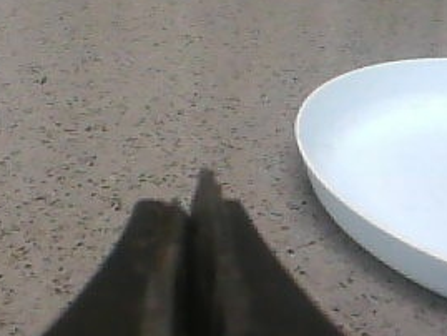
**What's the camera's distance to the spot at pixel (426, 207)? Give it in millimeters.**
That's 309 mm.

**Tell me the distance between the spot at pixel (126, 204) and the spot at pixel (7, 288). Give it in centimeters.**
Around 6.0 cm, point to point.

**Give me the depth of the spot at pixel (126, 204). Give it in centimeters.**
Roughly 29.8 cm from the viewpoint.

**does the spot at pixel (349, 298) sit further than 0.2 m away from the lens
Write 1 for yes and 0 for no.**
1

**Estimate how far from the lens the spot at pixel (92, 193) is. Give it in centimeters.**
The depth is 30.2 cm.

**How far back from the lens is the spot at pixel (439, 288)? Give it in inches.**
10.1 in or so.

